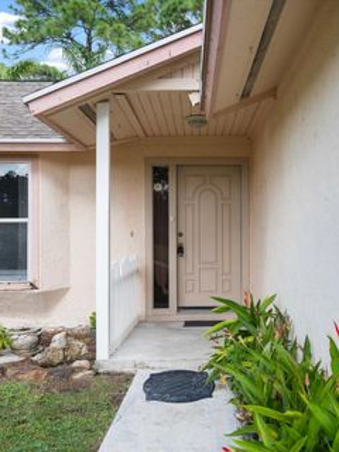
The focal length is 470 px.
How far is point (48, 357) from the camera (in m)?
5.543
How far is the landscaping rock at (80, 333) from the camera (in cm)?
698.8
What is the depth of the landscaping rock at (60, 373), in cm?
524.2
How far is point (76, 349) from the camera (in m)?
5.848
